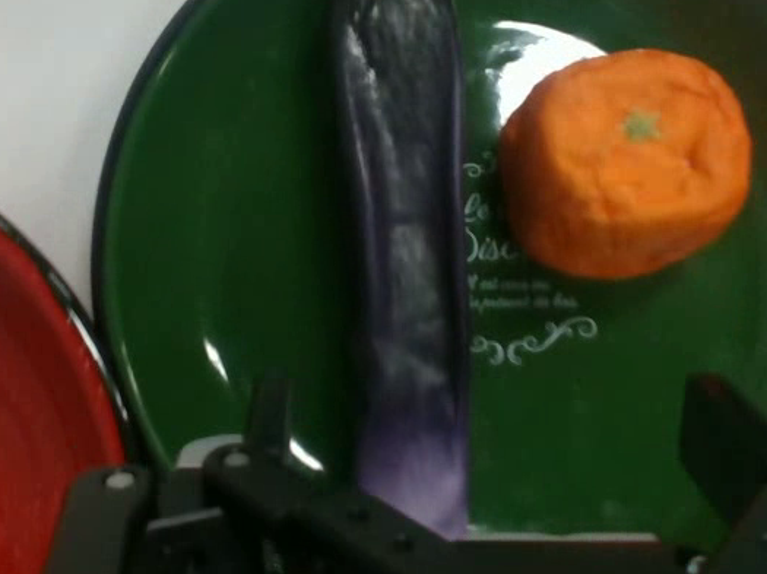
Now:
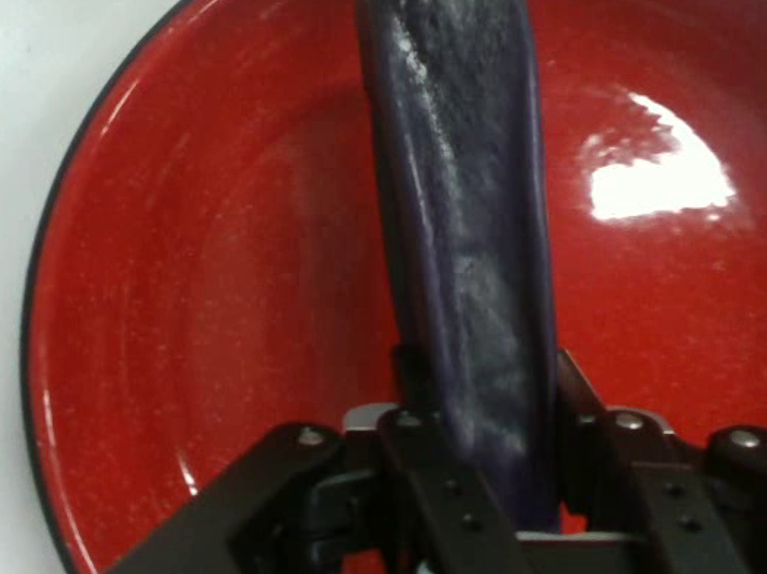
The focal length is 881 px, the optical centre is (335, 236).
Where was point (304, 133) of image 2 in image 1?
out of view
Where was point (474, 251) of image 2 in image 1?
moved
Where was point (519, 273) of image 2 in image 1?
moved
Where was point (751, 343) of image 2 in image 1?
[6, 535]
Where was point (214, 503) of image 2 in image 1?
on the gripper
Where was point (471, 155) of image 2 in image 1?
moved
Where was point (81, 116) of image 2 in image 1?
out of view
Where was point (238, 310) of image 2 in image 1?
out of view
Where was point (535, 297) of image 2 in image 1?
moved
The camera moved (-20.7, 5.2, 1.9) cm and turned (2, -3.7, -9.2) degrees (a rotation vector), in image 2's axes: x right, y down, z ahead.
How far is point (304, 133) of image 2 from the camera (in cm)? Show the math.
Same point in image 1: out of view, so can't triangulate
Depth by eye ≈ 26.5 cm
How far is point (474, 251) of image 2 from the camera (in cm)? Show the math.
Same point in image 1: it moved, so can't triangulate
Depth by eye ≈ 16.3 cm
